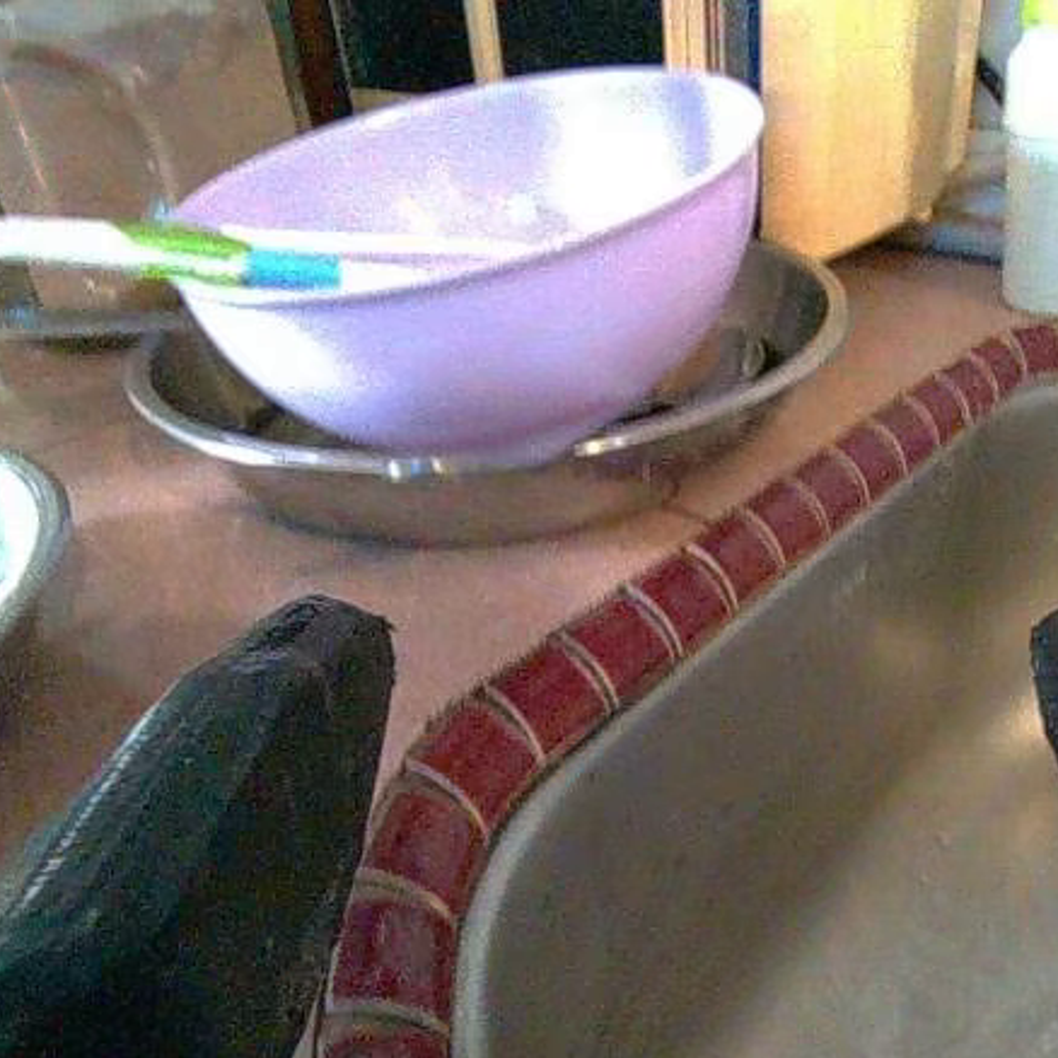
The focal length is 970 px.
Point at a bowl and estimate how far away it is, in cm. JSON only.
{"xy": [619, 170], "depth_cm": 27.4}
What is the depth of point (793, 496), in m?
0.229
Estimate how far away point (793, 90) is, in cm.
28.0
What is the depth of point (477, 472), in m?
0.193
